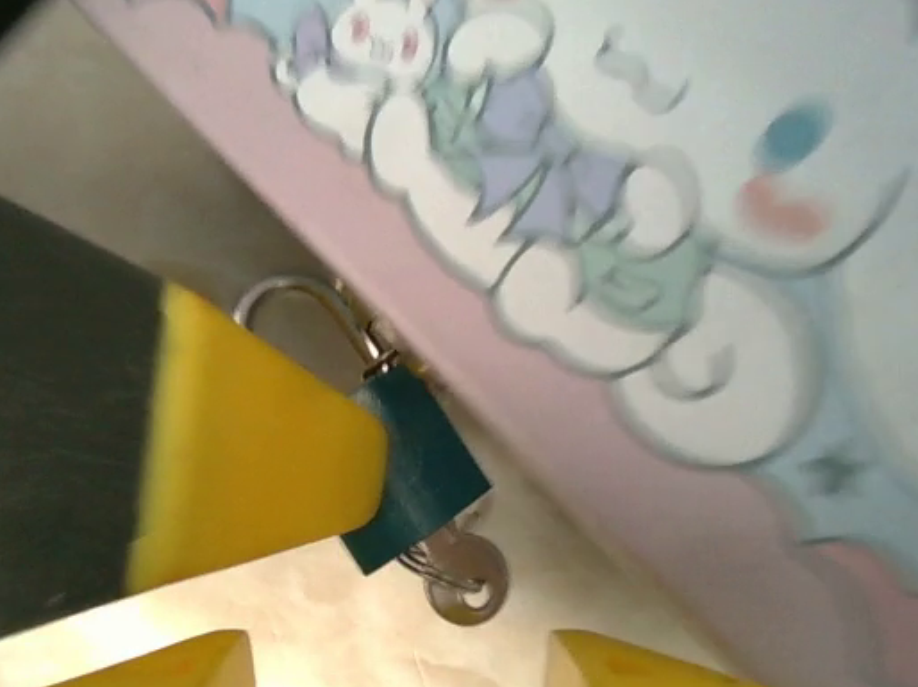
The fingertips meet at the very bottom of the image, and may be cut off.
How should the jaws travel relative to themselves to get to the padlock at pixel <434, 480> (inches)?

Right by 0.2 inches, up by 0.4 inches and forward by 1.2 inches.

